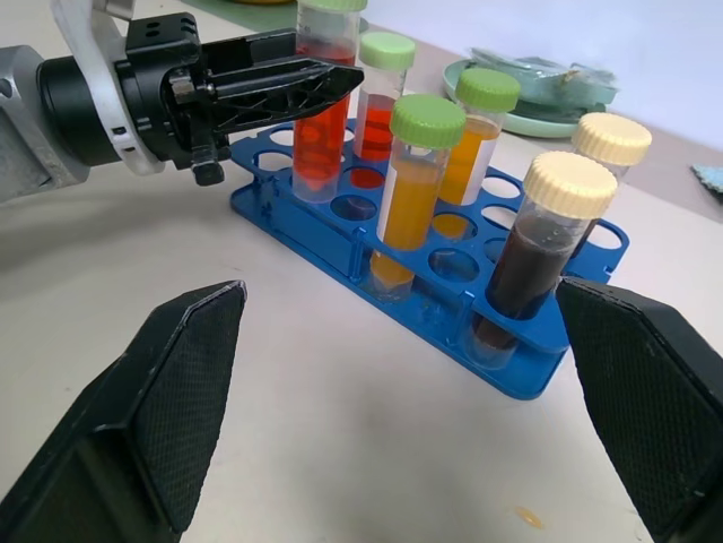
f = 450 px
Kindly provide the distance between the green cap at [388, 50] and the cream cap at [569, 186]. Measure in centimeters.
About 15.7 centimeters.
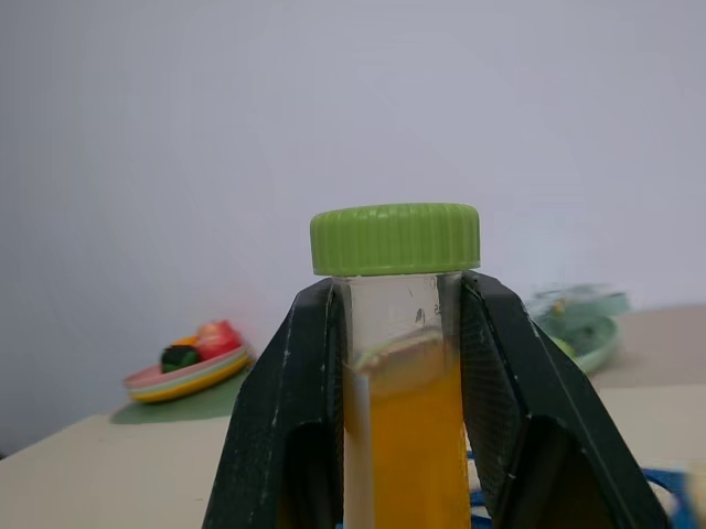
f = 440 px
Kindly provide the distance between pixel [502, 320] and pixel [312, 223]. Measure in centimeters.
About 3.9 centimeters.
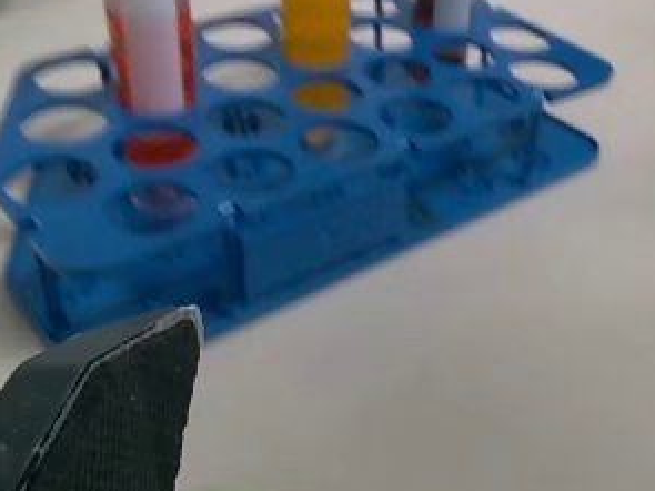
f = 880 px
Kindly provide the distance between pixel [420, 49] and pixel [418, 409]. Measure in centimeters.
About 16.8 centimeters.
